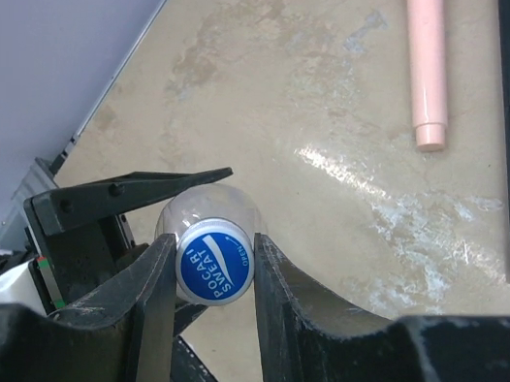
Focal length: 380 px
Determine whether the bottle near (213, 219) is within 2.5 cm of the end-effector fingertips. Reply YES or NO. YES
